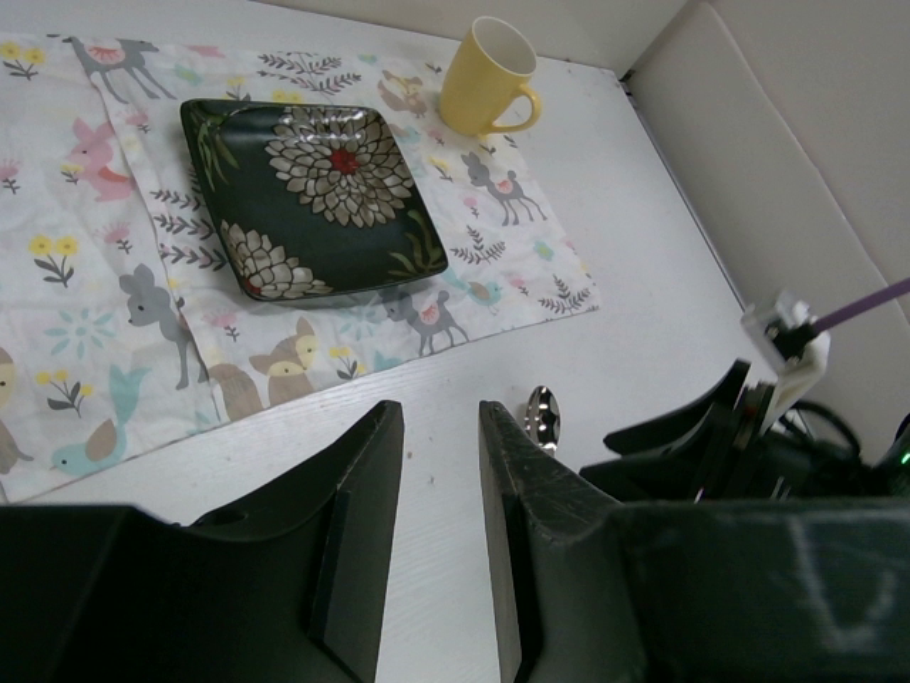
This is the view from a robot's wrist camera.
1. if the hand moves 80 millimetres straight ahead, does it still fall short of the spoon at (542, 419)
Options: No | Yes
Yes
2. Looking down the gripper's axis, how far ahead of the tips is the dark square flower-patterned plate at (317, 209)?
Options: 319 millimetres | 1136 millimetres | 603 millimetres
319 millimetres
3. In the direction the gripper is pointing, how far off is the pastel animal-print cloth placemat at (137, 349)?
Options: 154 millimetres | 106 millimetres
154 millimetres
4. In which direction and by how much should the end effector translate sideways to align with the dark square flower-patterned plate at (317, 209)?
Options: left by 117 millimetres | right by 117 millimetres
left by 117 millimetres
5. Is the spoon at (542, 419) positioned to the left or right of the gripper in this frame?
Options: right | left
right
